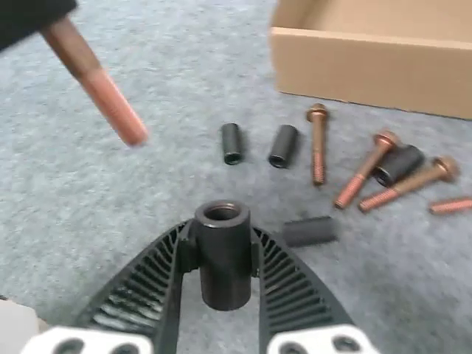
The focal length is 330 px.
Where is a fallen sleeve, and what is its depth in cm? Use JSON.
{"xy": [310, 231], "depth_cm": 23.3}
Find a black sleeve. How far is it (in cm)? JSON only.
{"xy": [221, 268], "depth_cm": 12.1}
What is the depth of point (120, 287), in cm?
9.0
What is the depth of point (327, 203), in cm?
25.8
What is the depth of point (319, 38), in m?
0.251
